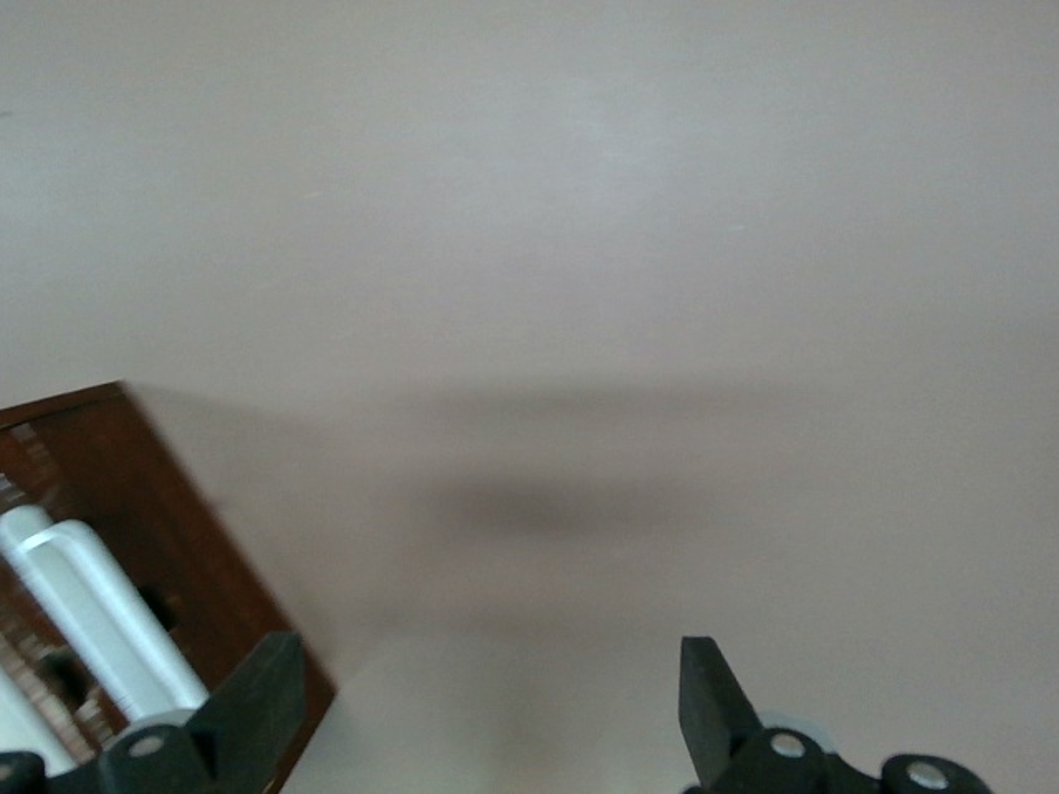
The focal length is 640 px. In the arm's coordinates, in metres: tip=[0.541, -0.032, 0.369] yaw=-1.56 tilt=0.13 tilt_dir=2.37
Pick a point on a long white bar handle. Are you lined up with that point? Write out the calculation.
Long white bar handle: at (93, 622)
Spot straight below the gripper: (560, 350)
Error right in the image ≈ -0.301 m
Error up in the image ≈ -0.151 m
Image right, in the arm's axes = (cos(yaw), sin(yaw)) = (cos(-1.56), sin(-1.56)) = (0.011, -1.000)
Image up, in the arm's axes = (-sin(yaw), cos(yaw)) = (1.000, 0.011)
Move = error right × image right + error up × image up = -0.301 × (0.011, -1.000) + (-0.151) × (1.000, 0.011) = (-0.154, 0.299) m
New position = tip + move = (0.541, -0.032) + (-0.154, 0.299) = (0.387, 0.267) m
Length of the move = √((-0.154)² + 0.299²) = 0.336 m
Lined up (within 0.02 m)? 0.336 ≥ 0.02, so no
